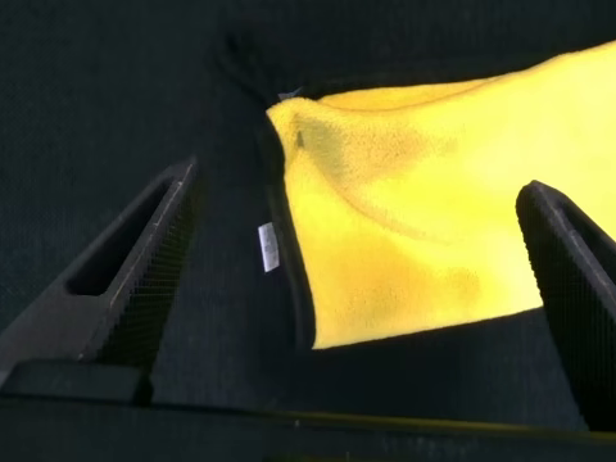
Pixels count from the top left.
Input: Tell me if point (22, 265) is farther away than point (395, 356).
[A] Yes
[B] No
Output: B
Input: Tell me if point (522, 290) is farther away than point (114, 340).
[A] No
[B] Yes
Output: B
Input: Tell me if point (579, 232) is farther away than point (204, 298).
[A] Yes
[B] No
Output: B
